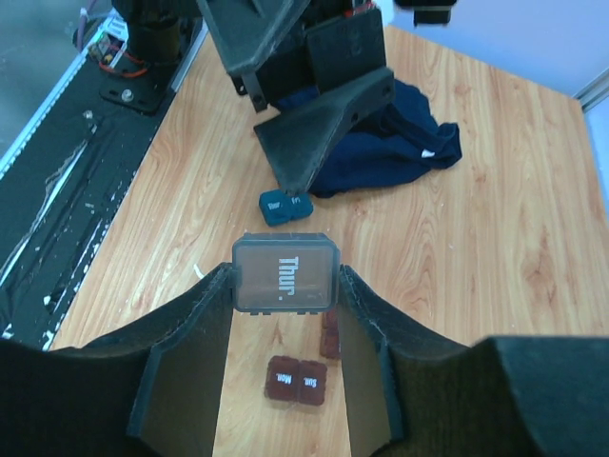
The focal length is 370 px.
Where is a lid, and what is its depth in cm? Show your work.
Pixel: (286, 271)
Edges: (235, 273), (338, 273)
Span in pixels = 338 − 235 = 103 px
True span ≈ 3.7 cm
Depth = focal length × true span ÷ span in pixels = 370 × 3.7 ÷ 103 = 13.3 cm
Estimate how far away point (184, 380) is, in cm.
8.4
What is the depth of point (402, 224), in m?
0.496
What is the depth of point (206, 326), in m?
0.102
